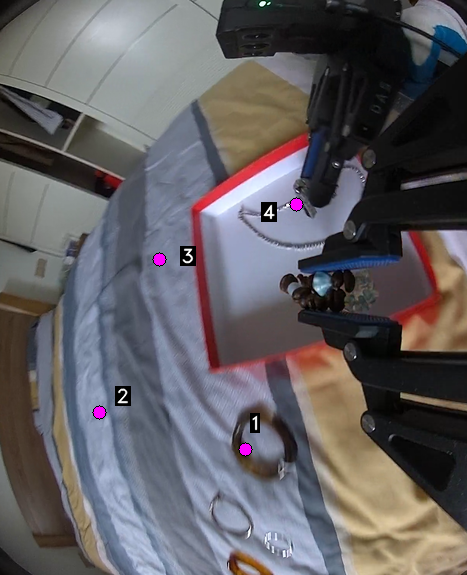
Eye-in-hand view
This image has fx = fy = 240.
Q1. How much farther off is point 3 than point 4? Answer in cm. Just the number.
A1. 13.2

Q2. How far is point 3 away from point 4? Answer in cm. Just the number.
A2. 23.5

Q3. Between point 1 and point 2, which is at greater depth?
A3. point 2

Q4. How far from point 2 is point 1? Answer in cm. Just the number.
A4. 47.4

